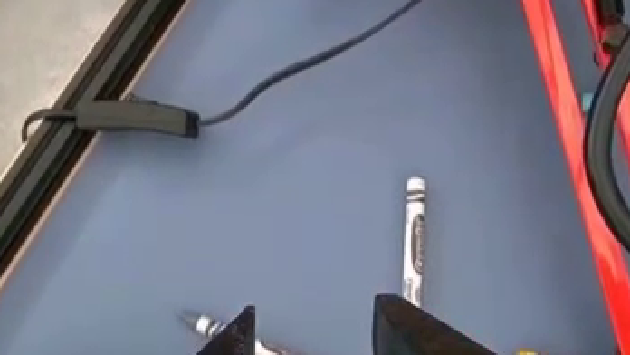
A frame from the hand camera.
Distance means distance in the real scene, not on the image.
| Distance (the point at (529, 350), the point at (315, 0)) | 21cm |
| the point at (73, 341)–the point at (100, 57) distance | 15cm |
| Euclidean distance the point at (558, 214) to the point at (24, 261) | 27cm |
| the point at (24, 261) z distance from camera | 29cm |
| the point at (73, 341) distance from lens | 28cm |
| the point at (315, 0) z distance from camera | 34cm |
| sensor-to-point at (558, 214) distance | 28cm |
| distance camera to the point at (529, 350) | 26cm |
